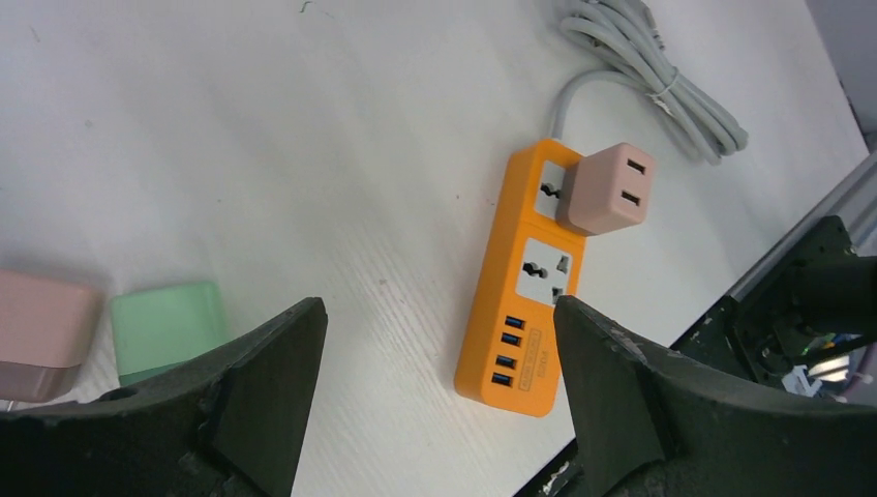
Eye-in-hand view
[request] Is my hand over to the left of the orange socket strip?
[reply] Yes
[request] After a forward step of 6 inches, would the gripper's fingertips sit beyond the free white outlet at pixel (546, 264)?
[reply] Yes
[request] quick one: gripper goes right, does it move toward the free white outlet?
[reply] Yes
[request] If the gripper travels 2 inches the way it's pointing, do its fingertips pass the point level with the orange socket strip?
[reply] Yes
[request] To get the free white outlet onto the orange socket strip, is the required image direction down or up?
[reply] Down
